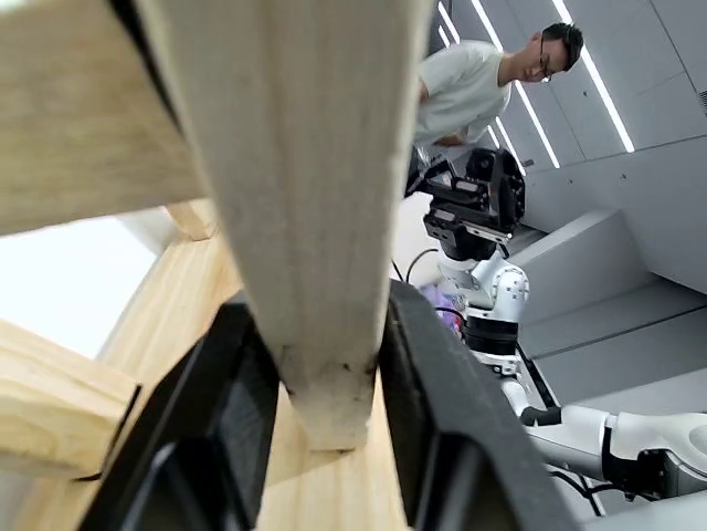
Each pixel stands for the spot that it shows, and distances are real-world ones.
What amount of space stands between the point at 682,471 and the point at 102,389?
46.7 centimetres

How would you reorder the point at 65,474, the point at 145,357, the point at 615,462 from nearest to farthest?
1. the point at 65,474
2. the point at 145,357
3. the point at 615,462

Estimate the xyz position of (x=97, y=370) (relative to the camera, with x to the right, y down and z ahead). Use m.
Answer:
(-0.097, 0.035, 0.129)

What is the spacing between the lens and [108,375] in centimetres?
13.3

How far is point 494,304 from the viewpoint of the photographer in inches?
17.52

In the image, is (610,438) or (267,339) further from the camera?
(610,438)

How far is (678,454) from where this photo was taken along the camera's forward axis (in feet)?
1.043

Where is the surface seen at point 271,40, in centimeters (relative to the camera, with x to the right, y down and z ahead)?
(-0.8, -2.4, 3.4)

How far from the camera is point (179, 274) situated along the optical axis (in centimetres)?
21.9

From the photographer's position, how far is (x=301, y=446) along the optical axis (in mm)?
117

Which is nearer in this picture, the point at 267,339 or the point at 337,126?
the point at 337,126

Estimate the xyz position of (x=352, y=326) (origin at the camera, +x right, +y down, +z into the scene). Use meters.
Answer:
(0.000, 0.009, 0.063)

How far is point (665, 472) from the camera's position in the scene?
1.044 ft

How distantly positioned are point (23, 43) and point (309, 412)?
8.9cm

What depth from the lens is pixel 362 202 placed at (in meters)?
0.048

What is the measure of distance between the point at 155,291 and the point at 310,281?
0.189 m

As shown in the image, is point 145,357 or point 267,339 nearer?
point 267,339

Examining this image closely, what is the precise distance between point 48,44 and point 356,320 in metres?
0.060

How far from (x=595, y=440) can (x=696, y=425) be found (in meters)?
0.091

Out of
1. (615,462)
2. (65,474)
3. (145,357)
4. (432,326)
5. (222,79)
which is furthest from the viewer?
(615,462)

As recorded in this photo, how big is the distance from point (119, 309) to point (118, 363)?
0.122ft

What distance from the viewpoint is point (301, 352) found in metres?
0.068

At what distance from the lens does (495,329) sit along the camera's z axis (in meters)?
0.449
